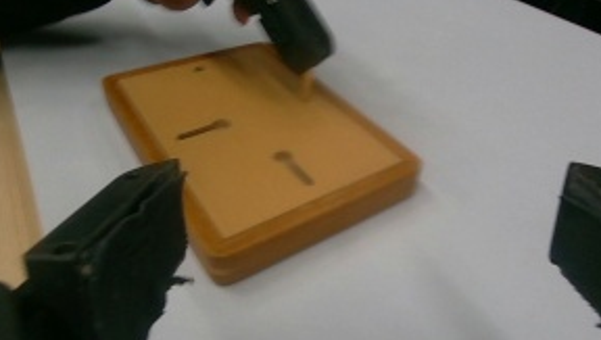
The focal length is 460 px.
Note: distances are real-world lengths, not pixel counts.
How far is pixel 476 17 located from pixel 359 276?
0.363m

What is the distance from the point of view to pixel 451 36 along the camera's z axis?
41.9 centimetres

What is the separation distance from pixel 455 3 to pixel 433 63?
0.165 metres

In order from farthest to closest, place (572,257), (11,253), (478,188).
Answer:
(478,188) → (11,253) → (572,257)

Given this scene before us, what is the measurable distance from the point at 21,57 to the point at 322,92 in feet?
0.793

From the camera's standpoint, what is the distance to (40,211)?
231 mm

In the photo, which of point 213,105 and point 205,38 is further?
point 205,38

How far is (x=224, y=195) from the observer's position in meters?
0.213

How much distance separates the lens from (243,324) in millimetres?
186

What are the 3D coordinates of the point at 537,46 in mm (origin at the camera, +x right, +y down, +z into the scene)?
(221, -115, 409)

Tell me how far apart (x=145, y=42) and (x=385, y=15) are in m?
0.231

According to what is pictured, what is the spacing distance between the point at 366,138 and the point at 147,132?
0.397 ft

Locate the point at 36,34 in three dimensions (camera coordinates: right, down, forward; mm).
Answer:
(-222, -114, 390)

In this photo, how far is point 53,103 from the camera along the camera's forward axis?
308mm

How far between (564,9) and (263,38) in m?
1.357

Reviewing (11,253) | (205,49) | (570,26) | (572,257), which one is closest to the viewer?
(572,257)

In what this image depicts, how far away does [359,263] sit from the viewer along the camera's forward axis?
0.692 ft

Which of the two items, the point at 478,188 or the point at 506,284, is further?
the point at 478,188

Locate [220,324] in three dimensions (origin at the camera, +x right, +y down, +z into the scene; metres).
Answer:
(-0.032, 0.062, 0.186)

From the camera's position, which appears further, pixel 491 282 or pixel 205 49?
pixel 205 49

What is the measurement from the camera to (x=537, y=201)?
0.807 ft

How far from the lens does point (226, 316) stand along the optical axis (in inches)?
7.44

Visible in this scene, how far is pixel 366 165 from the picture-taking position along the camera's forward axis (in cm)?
23.2
